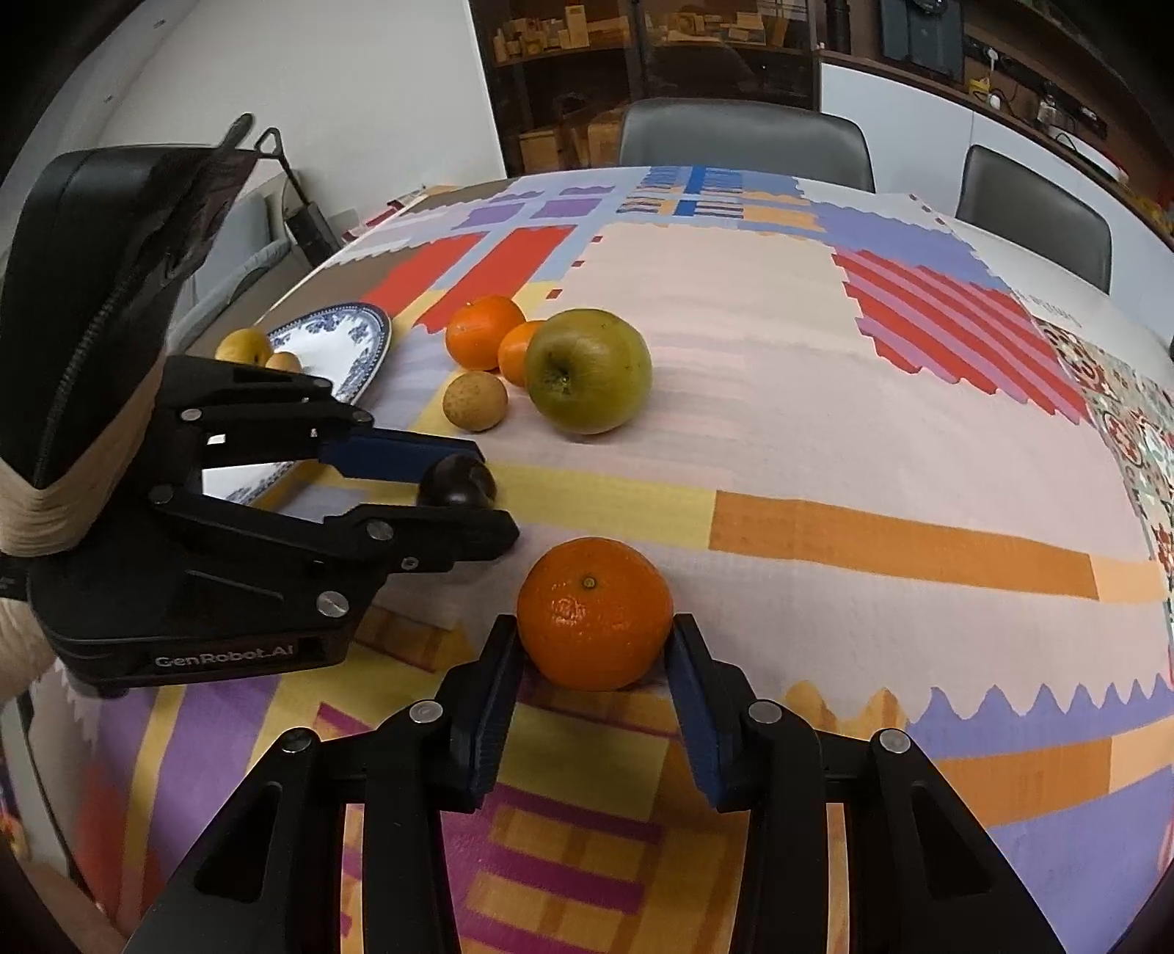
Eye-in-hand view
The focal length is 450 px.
If the two were slid sideways, each keeping its distance from the camera, until they overlapped in the picture, which of the green apple or the round orange seen at <593, 604> would be on top? The round orange
First claim: the round orange seen at <593, 604> is closer to the camera than the green apple. Second claim: the green apple is closer to the camera than the round orange seen at <593, 604>. Which should be rejected, the second claim or the first claim? The second claim
In top-left-origin pixel coordinates, is the y of the small tan nut-like fruit seen at <475, 398> minus the y of the round orange seen at <593, 604> negative or positive? Negative
